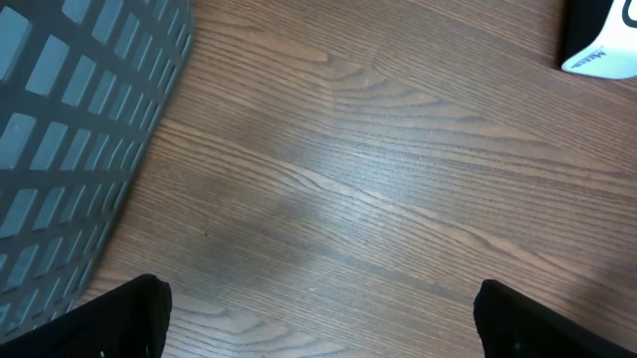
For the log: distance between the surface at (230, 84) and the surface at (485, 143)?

11.1 inches

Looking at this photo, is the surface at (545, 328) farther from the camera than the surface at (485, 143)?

No

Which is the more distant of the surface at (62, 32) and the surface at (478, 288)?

The surface at (478, 288)

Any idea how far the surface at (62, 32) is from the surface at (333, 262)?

11.1 inches

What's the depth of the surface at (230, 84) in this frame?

13.1 inches

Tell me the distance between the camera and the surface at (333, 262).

13.4 inches

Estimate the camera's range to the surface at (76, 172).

7.7 inches

